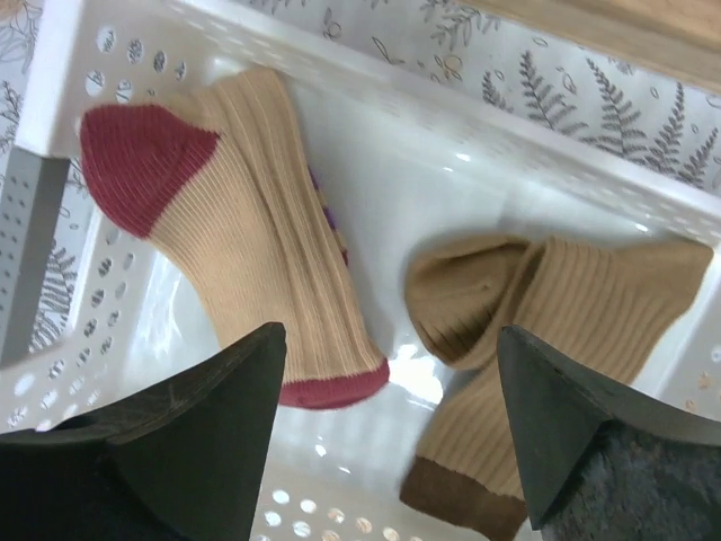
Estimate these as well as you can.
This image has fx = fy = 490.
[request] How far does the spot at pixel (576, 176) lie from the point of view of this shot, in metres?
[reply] 0.172 m
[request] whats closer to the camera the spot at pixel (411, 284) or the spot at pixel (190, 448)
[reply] the spot at pixel (190, 448)
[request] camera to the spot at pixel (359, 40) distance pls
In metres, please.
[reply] 0.225 m
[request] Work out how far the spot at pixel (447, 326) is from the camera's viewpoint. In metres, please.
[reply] 0.232 m
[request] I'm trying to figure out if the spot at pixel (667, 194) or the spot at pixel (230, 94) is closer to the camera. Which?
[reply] the spot at pixel (667, 194)
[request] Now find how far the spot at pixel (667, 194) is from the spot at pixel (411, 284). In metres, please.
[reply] 0.117 m
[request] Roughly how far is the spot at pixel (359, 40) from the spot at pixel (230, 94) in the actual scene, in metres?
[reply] 0.070 m
